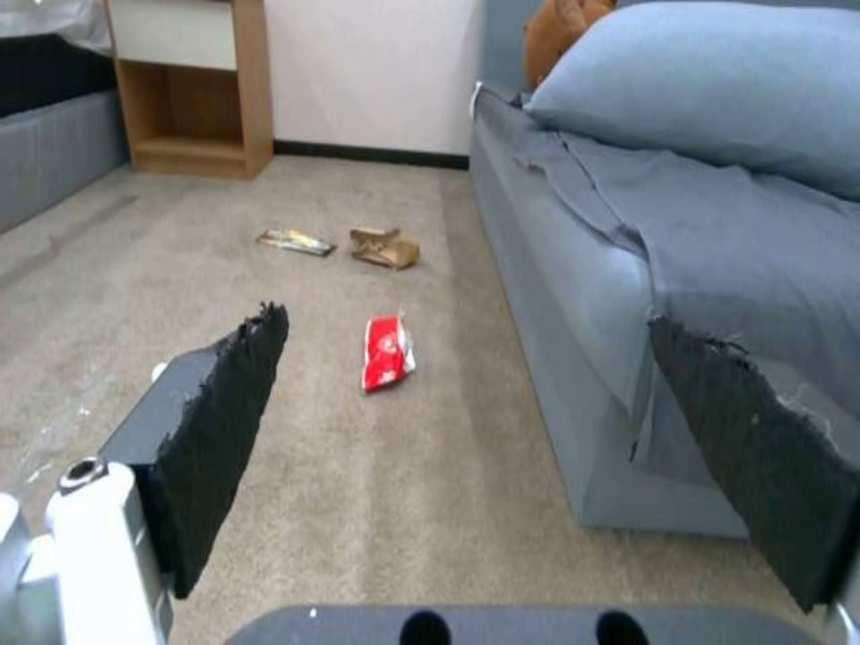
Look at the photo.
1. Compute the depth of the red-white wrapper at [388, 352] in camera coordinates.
approx. 80.7 cm
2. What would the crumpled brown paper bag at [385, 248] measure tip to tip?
approx. 17.6 cm
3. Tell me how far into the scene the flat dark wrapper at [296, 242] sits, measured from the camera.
approx. 118.3 cm
